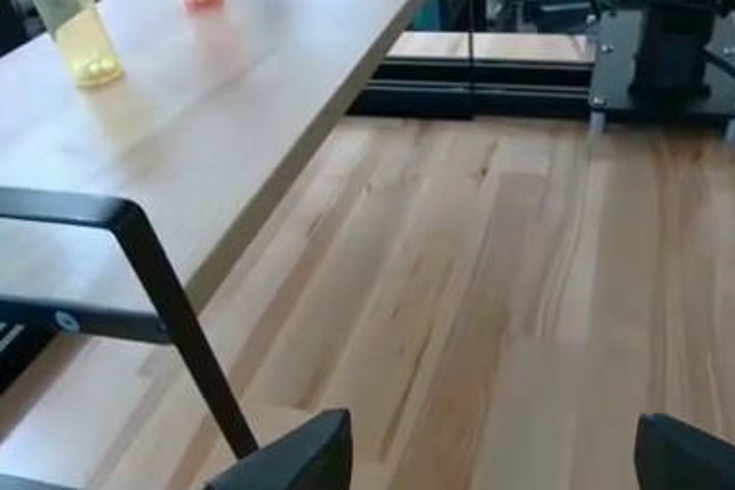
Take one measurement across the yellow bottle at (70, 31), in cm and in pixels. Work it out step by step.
Real size ≈ 2.1 cm
Opposite edges: (54, 40), (98, 17)
Apparent size = √((98 − 54)² + (40 − 17)²) = 50 px
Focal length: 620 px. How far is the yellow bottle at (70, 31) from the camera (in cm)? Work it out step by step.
Distance = focal length × real size ÷ apparent size = 620 × 2.1 ÷ 50 = 26.0 cm
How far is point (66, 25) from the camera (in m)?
0.266
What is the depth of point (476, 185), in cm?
46.2
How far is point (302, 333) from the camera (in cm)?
36.4
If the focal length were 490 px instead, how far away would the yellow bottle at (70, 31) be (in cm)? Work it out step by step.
Distance = focal length × real size ÷ apparent size = 490 × 2.1 ÷ 50 = 20.6 cm
